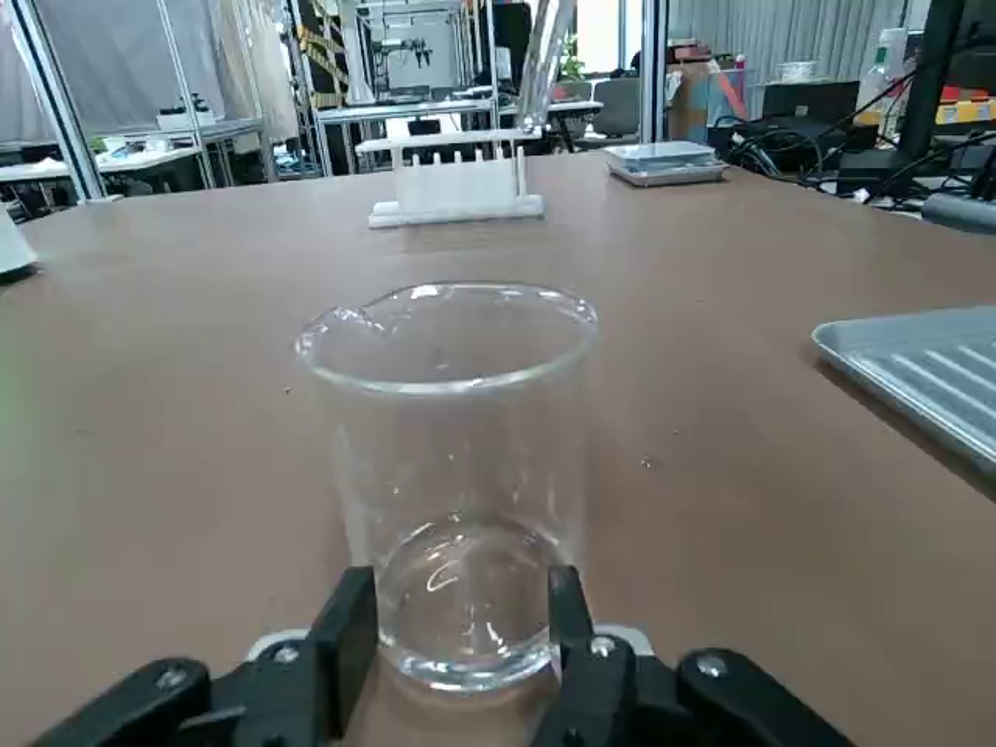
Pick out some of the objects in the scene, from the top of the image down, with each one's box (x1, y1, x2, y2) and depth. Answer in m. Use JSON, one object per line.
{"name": "clear plastic bottle", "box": [854, 42, 890, 126], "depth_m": 1.139}
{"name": "gray plastic tray", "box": [607, 162, 727, 187], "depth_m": 0.865}
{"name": "gray plastic tray", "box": [812, 307, 996, 475], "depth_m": 0.312}

